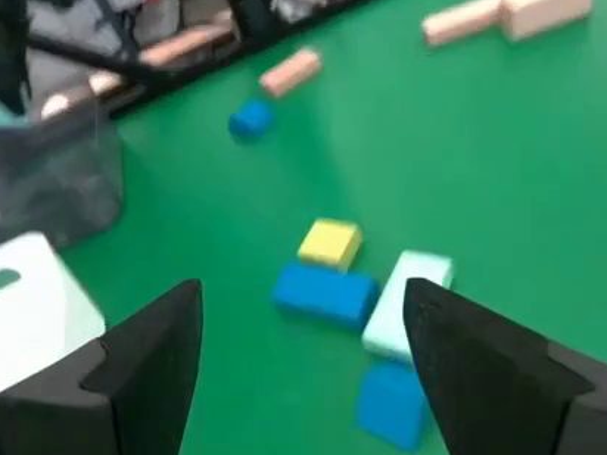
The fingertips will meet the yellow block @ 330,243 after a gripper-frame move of 3.7 centimeters right, 6.9 centimeters down and 18.4 centimeters forward.
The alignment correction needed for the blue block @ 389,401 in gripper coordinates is 5.4 centimeters right and 10.9 centimeters down.
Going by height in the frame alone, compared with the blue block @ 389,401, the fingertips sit higher.
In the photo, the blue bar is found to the right of the gripper.
